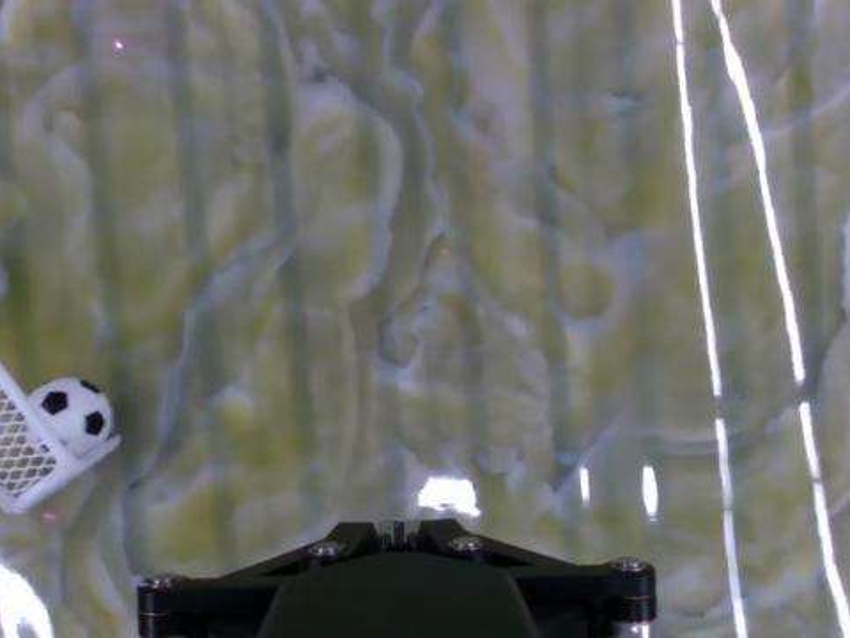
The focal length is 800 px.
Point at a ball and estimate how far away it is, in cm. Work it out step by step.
Pixel: (73, 406)
Endpoints: (53, 381), (100, 443)
Apparent span = √((100 - 53)² + (443 - 381)²) = 78 px
Actual span ≈ 3.3 cm
Depth = focal length × actual span / apparent span = 800 × 3.3 / 78 = 33.8 cm
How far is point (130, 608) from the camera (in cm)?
36.7
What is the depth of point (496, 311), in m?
0.364
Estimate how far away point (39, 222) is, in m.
0.353
